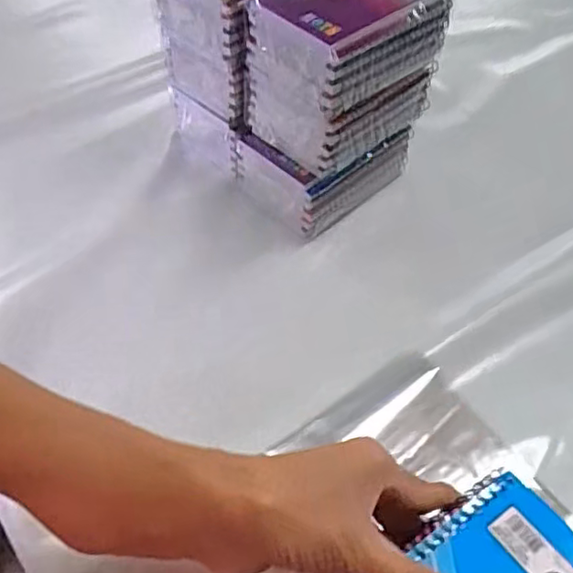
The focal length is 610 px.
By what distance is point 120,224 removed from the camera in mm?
546

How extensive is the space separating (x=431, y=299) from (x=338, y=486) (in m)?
0.227

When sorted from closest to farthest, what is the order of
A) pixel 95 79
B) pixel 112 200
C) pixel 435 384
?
pixel 435 384 → pixel 112 200 → pixel 95 79

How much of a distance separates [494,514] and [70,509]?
0.656 ft

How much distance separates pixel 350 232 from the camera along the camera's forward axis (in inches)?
21.13

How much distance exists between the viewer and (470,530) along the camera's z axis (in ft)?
1.002

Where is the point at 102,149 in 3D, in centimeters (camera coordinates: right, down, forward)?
(-18.0, -13.4, 60.0)

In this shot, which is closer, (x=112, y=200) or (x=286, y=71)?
(x=286, y=71)

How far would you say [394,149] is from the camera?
534 millimetres

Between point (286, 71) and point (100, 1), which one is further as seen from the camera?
point (100, 1)

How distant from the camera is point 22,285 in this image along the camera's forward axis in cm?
48.9

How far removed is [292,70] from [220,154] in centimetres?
15.2

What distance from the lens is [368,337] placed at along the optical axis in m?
0.449

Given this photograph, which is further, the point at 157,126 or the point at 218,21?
the point at 157,126

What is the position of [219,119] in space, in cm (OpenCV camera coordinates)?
(-6.1, -15.1, 54.8)

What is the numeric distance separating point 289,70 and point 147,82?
0.886 feet

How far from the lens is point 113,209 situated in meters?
0.555

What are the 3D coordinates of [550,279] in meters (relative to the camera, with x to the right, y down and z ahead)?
(0.221, -0.006, 0.504)

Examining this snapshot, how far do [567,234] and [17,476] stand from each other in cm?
45.8

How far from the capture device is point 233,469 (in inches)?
10.66

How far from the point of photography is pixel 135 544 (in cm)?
27.3

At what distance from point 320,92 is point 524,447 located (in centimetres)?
27.5

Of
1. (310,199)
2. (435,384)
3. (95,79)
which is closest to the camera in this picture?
(435,384)
